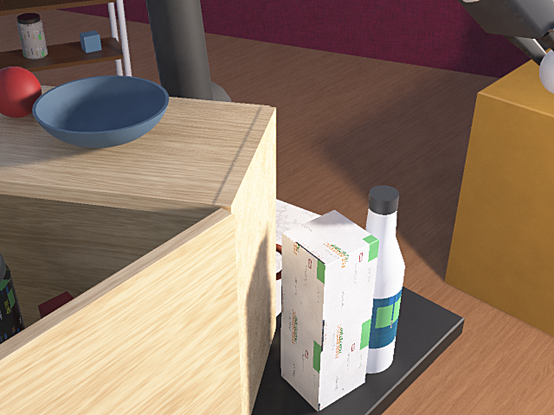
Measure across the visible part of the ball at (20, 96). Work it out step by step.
Physical size ~ 4.7 cm
Opposite edges: (20, 67), (20, 117)
Size in pixels = 117 - 67 = 50 px
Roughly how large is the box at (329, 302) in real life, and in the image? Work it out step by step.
Physical size ~ 21.8 cm
Opposite edges: (329, 404), (330, 212)
Size in pixels = sqrt((330 - 329)**2 + (404 - 212)**2) = 192 px
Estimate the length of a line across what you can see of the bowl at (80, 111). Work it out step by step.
Physical size ~ 12.0 cm
Opposite edges: (32, 111), (165, 111)
Size in pixels = 165 - 32 = 133 px
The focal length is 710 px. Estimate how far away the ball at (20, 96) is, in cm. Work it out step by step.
Distance = focal length * physical size / size in pixels = 710 * 4.7 / 50 = 66.7 cm
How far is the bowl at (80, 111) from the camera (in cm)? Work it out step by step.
Distance = focal length * physical size / size in pixels = 710 * 12.0 / 133 = 64.1 cm
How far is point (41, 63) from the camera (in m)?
2.20
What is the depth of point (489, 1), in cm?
71.9
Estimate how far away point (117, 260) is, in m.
0.88
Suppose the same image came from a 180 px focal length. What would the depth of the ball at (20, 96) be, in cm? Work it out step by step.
Distance = focal length * physical size / size in pixels = 180 * 4.7 / 50 = 16.9 cm
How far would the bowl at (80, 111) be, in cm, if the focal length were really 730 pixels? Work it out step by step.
Distance = focal length * physical size / size in pixels = 730 * 12.0 / 133 = 65.9 cm
